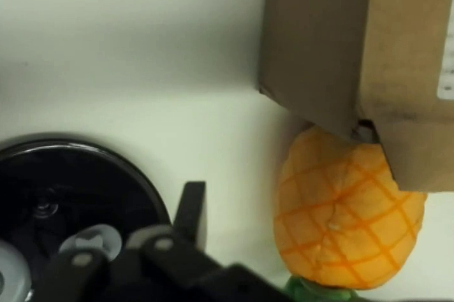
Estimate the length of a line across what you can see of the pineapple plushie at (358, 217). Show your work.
Physical size ≈ 7.7 cm
Edges: (274, 192), (418, 235)
Size in the image = √((418 - 274)² + (235 - 192)²) = 150 px
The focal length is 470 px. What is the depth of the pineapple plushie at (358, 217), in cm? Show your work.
Depth = focal length · physical size / size in the image = 470 · 7.7 / 150 = 24.1 cm
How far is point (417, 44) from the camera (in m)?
0.165
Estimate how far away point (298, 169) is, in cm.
24.3
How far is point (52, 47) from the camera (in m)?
0.227
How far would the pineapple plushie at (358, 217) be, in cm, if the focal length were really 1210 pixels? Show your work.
Depth = focal length · physical size / size in the image = 1210 · 7.7 / 150 = 62.1 cm
